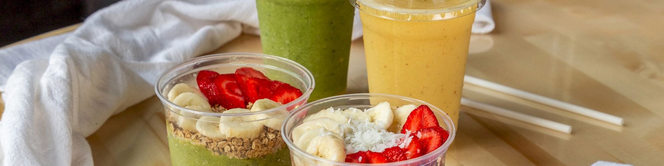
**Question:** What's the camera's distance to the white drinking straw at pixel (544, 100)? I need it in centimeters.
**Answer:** 75.9

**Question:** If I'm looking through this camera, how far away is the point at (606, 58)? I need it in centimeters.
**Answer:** 85.4

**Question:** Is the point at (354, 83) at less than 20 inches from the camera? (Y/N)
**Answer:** N

